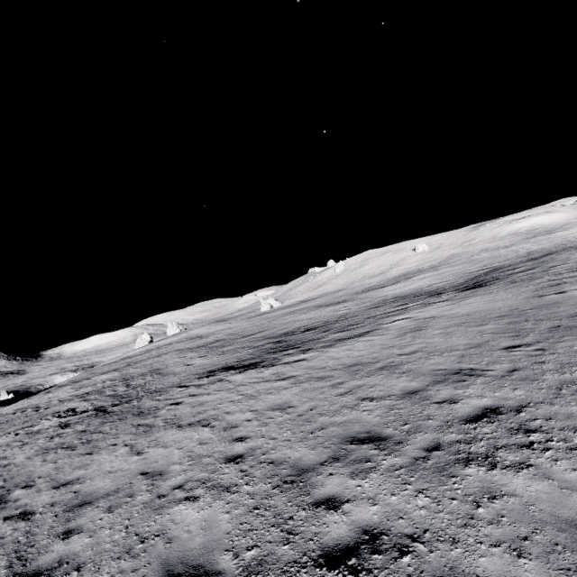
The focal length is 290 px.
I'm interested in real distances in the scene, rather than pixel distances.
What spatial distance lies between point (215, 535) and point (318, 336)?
17.1 metres

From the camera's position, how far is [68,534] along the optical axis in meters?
6.23

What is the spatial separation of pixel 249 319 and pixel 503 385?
5739 cm

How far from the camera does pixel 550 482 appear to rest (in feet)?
13.9

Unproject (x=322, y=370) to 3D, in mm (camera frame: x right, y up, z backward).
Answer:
(1513, -3693, -12914)

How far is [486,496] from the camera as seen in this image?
432 centimetres

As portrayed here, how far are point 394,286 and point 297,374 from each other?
35.0 metres

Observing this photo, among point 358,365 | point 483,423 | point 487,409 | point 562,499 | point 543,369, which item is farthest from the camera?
point 358,365

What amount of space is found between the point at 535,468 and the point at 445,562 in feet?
7.44

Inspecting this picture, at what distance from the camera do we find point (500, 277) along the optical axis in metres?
25.5

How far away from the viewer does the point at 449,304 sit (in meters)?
19.9

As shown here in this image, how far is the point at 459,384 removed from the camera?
26.3 ft

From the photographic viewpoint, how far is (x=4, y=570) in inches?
222

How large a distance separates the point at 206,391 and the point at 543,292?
18875 millimetres

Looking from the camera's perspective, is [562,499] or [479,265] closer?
[562,499]

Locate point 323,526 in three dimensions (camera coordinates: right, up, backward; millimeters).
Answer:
(553, -3797, -4594)

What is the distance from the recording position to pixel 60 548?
5828 mm

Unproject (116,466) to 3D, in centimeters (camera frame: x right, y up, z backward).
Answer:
(-535, -555, -898)

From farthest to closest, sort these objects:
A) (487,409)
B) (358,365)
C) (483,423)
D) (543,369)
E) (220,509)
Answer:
(358,365) > (543,369) > (487,409) > (483,423) > (220,509)

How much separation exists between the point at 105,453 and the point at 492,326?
1599cm

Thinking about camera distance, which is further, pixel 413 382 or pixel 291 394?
pixel 291 394

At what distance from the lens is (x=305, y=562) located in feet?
13.4

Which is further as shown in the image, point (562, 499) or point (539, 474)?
point (539, 474)
